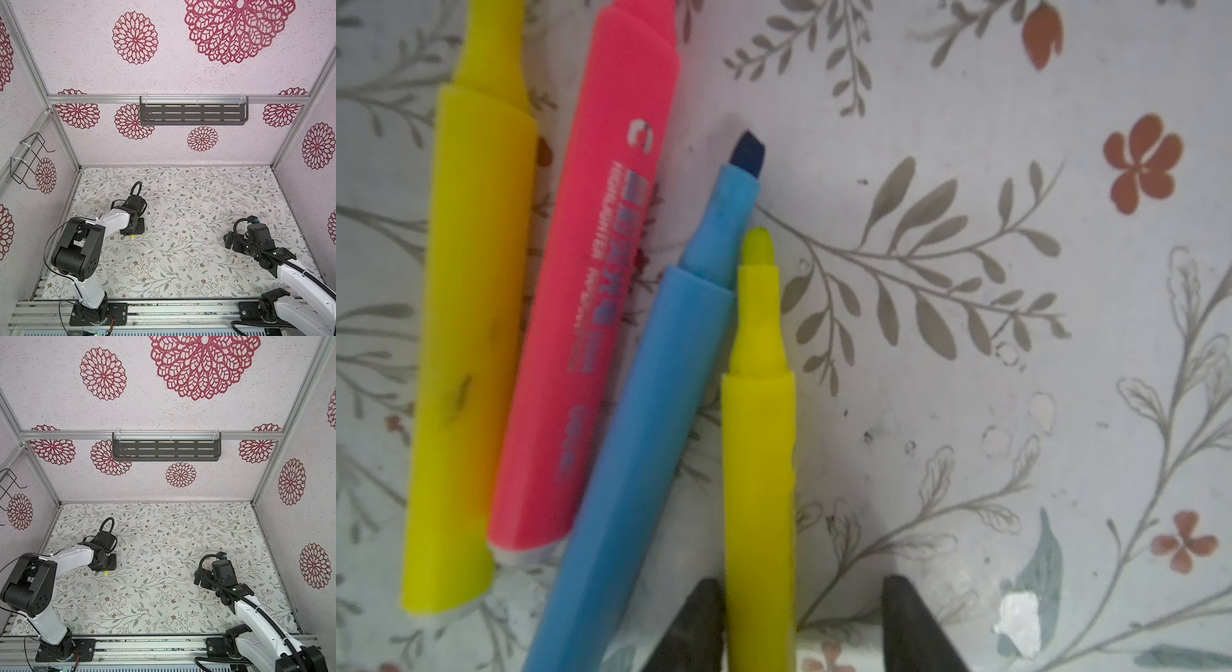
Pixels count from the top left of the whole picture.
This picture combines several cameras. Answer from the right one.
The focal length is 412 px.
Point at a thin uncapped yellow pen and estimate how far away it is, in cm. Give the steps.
Location: (759, 486)
Edges: (724, 482), (795, 482)
Size in pixels = 795 - 724 = 71 px
Real size ≈ 1.4 cm
Distance from the camera = focal length × real size / size in pixels = 412 × 1.4 / 71 = 8.1 cm
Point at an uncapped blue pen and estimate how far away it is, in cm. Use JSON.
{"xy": [641, 447], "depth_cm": 7.9}
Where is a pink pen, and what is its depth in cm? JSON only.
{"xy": [590, 299], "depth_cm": 7.7}
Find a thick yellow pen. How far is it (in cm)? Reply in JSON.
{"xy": [463, 357], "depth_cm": 7.7}
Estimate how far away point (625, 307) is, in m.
0.088
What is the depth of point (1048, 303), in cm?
8.7
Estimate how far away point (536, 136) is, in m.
0.083
